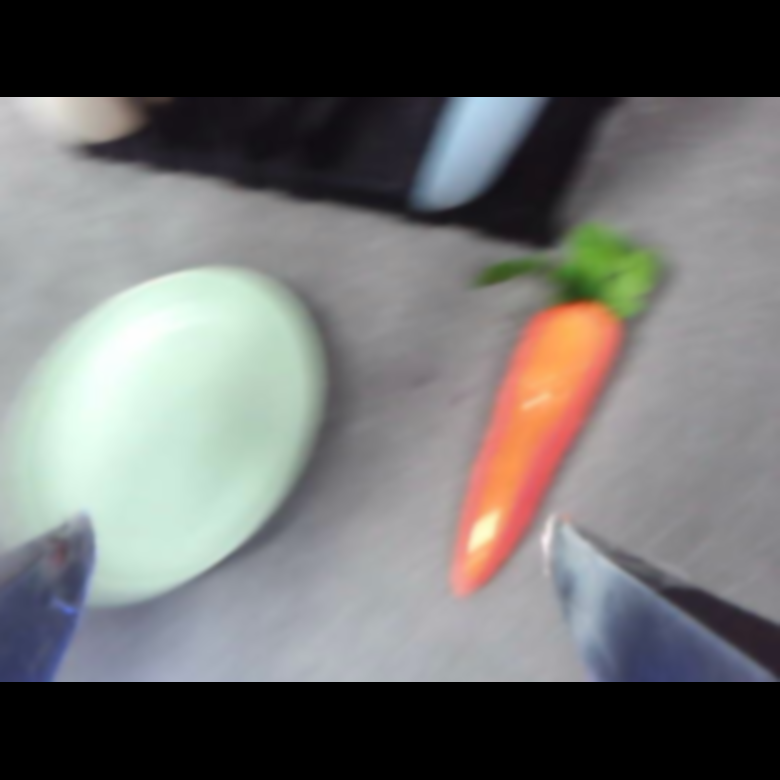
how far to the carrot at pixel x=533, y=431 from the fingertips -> 19.1cm
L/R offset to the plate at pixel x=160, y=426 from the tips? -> 10.0cm to the left
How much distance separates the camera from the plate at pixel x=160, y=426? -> 40.5cm
